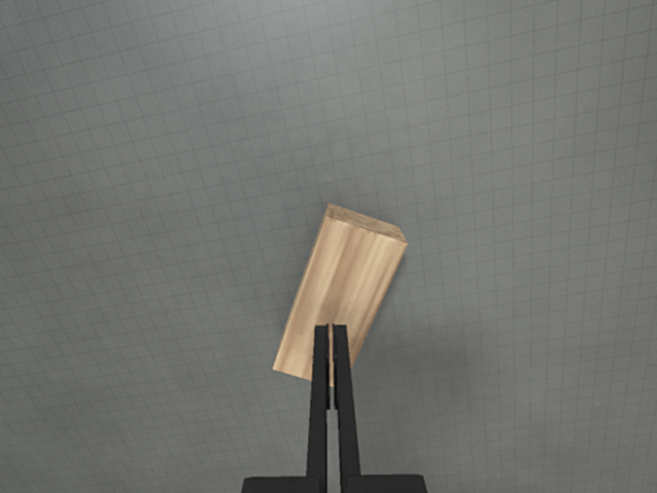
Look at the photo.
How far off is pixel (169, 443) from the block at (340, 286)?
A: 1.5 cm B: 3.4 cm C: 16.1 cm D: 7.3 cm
C
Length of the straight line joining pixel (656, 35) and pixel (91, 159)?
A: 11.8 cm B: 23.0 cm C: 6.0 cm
B
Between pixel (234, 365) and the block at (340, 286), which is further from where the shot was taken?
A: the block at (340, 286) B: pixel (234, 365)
B
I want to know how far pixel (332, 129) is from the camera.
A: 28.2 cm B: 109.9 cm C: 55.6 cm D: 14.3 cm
D
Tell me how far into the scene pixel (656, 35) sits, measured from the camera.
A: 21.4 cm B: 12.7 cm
B
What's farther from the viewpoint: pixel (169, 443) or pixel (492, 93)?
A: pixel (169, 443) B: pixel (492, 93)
A
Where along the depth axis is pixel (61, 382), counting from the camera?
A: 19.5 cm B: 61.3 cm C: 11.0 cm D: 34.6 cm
A
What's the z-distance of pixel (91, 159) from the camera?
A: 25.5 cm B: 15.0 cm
B
